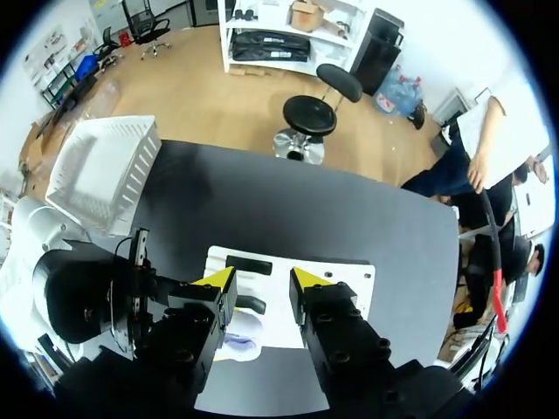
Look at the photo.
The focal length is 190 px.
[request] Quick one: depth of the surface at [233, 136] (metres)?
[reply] 1.268 metres
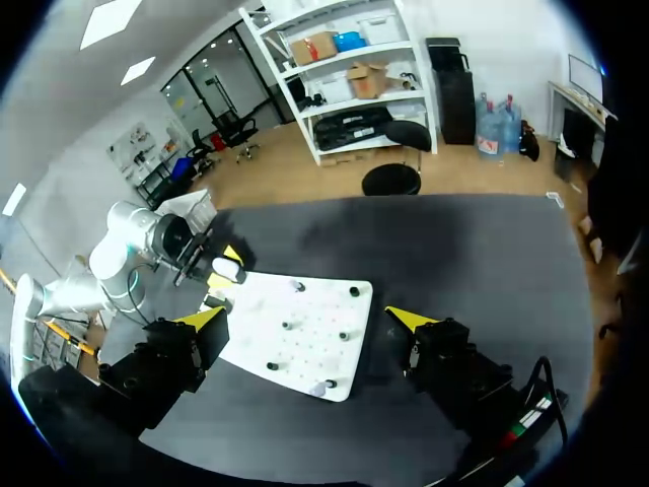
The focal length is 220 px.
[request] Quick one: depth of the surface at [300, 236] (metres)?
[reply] 0.394 metres
